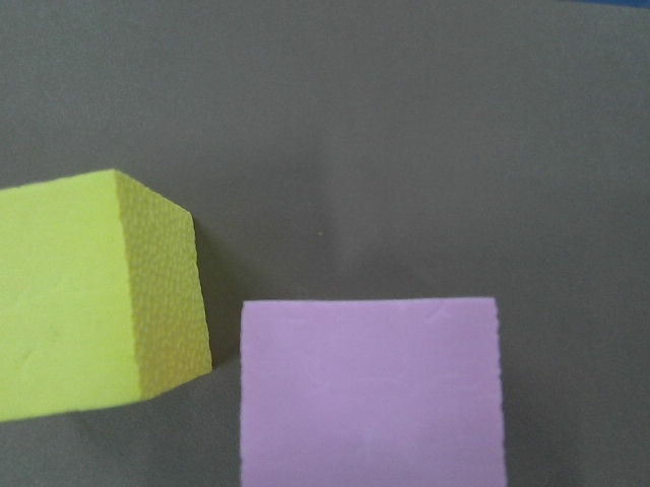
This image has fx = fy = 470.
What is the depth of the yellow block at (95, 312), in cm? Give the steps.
Physical size ≈ 6.0 cm
Edge pixels: (77, 176), (108, 406)
Size in the image = √((108 − 77)² + (406 − 176)²) = 232 px
Distance from the camera = focal length × physical size ÷ size in the image = 470 × 6.0 ÷ 232 = 12.2 cm
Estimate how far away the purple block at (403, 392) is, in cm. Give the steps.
Physical size ≈ 6.2 cm
Edge pixels: (242, 392), (500, 392)
Size in the image = 500 − 242 = 258 px
Distance from the camera = focal length × physical size ÷ size in the image = 470 × 6.2 ÷ 258 = 11.3 cm
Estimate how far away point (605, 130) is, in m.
0.181
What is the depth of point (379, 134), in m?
0.185
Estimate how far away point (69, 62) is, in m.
0.194
